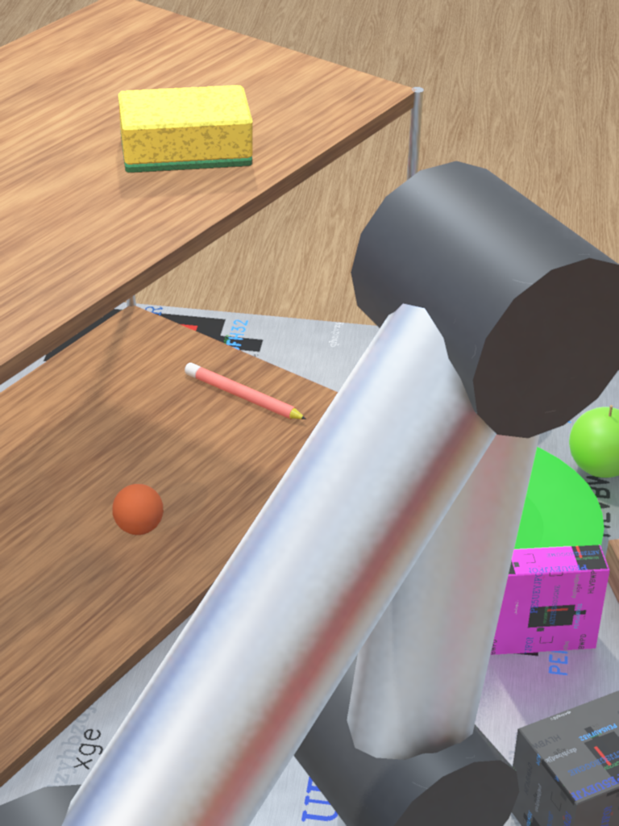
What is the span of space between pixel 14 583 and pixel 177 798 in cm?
59.5

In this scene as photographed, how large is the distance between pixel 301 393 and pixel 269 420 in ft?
0.16

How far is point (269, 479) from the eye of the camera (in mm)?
1320

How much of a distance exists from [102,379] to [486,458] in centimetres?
74.9

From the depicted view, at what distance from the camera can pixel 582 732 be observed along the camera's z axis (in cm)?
102.3

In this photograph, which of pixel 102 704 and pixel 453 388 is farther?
pixel 102 704

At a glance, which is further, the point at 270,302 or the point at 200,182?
the point at 270,302

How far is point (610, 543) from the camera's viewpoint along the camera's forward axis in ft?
4.04

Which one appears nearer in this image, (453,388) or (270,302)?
(453,388)

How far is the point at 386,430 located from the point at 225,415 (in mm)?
722

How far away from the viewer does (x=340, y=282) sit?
271.9 centimetres

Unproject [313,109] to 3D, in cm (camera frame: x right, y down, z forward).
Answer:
(0.3, -22.1, 117.7)

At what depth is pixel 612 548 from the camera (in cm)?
122.9

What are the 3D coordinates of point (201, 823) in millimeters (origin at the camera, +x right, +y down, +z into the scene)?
(-44, 165, 648)

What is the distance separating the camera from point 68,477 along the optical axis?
1317mm

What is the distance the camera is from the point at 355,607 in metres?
0.67

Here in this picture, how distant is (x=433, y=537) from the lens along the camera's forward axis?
2.476 feet
